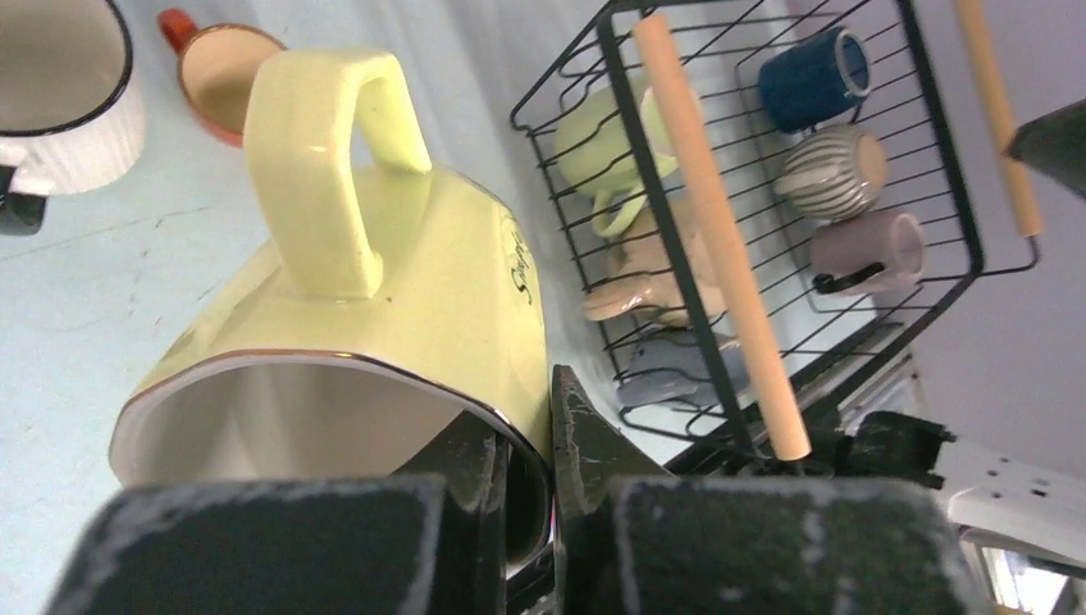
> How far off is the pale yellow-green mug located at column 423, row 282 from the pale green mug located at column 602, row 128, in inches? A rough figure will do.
Approximately 13 inches.
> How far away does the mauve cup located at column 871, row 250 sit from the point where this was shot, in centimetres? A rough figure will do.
Approximately 57 centimetres.
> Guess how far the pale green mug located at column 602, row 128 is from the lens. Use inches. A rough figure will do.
Approximately 15 inches.
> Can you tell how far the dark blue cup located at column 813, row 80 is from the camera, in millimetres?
Approximately 560 millimetres.
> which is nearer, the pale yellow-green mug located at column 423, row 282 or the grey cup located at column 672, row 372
The pale yellow-green mug.
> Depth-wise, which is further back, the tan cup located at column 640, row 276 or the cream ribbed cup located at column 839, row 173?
The cream ribbed cup.
